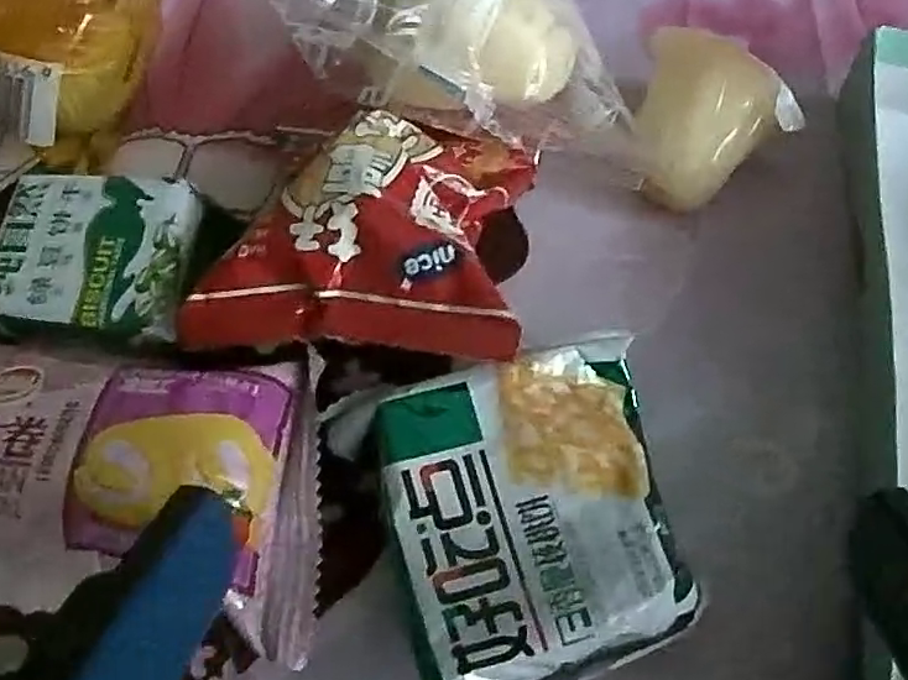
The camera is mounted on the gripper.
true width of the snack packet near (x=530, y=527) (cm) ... 5.0
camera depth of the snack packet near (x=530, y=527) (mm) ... 138
